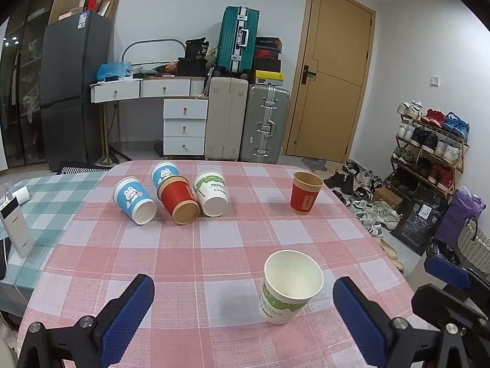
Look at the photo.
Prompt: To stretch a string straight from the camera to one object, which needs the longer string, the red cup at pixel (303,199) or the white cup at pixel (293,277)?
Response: the red cup

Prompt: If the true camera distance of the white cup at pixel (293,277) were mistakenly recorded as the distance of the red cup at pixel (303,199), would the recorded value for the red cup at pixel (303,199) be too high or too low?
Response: too low

